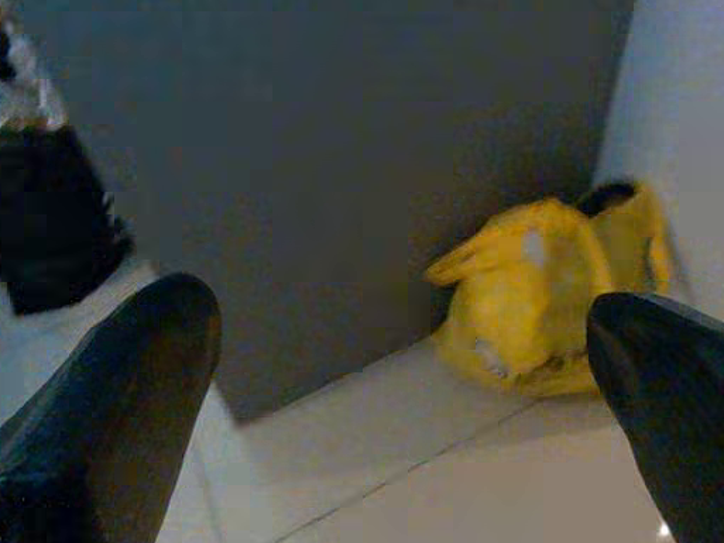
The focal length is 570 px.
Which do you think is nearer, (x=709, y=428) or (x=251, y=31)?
(x=709, y=428)

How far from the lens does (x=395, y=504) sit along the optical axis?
0.828 meters

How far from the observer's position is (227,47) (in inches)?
20.65

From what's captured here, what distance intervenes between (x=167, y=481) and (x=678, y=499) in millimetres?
72

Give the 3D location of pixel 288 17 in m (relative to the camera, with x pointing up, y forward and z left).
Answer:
(0.237, 0.530, 0.069)

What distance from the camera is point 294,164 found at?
0.641 m

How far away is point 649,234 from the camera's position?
2.771ft

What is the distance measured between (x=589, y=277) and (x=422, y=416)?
1.085 ft

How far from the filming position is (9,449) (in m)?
0.061

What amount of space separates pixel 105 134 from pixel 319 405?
56.1cm

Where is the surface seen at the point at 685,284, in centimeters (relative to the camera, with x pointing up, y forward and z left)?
(-1.8, 82.8, -46.5)

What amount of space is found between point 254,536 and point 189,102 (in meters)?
0.596

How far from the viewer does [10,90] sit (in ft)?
3.437

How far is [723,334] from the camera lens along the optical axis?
3.02 inches

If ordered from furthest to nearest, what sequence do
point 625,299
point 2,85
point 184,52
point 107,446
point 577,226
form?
point 2,85 → point 577,226 → point 184,52 → point 625,299 → point 107,446

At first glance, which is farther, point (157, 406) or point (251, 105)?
point (251, 105)

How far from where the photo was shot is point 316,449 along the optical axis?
88.9 cm
